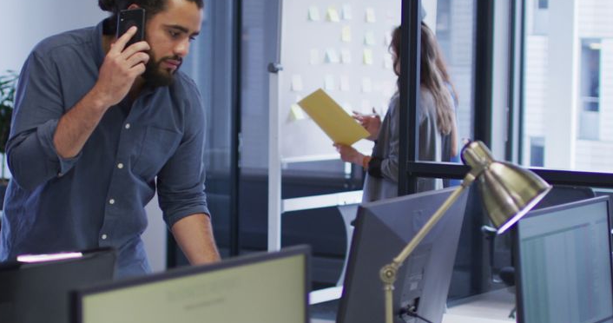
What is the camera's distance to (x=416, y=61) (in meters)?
3.41

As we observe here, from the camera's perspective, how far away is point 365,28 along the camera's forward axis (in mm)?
5396

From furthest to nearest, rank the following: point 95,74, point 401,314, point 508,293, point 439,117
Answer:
point 508,293, point 439,117, point 95,74, point 401,314

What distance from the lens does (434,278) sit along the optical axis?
87.0 inches

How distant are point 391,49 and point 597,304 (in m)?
2.85

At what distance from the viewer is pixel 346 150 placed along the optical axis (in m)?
4.95

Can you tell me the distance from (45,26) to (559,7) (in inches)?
129

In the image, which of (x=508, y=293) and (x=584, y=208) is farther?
(x=508, y=293)

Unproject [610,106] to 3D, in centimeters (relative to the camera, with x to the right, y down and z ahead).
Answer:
(188, -34, 654)

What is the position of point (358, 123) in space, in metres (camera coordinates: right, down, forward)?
(0.24, -0.17, 4.88)

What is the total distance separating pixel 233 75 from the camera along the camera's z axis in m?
6.54

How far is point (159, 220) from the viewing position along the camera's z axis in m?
6.80

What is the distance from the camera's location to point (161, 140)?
8.48 ft

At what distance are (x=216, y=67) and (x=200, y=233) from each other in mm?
4066

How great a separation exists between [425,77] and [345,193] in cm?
104

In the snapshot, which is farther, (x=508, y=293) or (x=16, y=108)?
(x=508, y=293)

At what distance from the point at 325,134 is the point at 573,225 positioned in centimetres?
300

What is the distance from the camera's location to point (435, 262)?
219 cm

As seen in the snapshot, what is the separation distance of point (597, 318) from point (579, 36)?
4.51 metres

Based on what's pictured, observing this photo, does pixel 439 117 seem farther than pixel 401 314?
Yes

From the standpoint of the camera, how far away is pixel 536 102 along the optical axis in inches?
265

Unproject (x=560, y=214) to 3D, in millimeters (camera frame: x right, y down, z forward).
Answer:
(522, 110, 2170)

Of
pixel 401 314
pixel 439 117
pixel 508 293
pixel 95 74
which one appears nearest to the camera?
pixel 401 314
